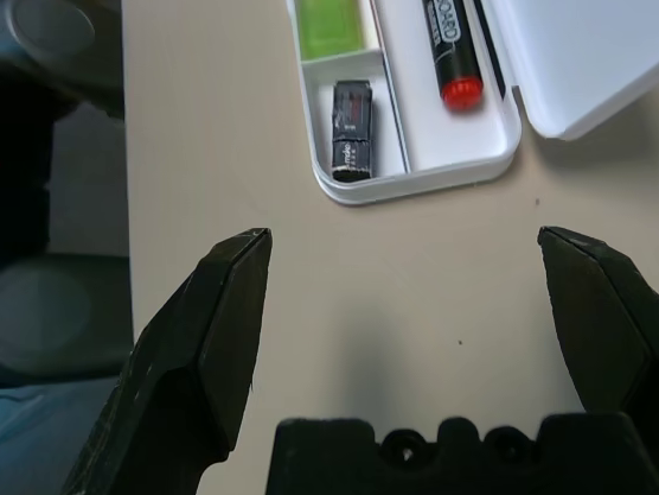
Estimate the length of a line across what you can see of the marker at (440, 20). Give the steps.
Physical size ~ 1.7 cm
Endpoints: (427, 23), (466, 16)
Apparent size = sqrt((466 - 427)**2 + (23 - 16)**2) = 40 px
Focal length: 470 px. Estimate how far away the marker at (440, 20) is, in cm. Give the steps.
Depth = focal length * physical size / apparent size = 470 * 1.7 / 40 = 20.0 cm
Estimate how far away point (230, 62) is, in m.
0.221
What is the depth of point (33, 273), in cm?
32.7
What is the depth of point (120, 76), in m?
0.415
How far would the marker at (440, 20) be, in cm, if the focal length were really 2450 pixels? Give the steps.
Depth = focal length * physical size / apparent size = 2450 * 1.7 / 40 = 104.1 cm
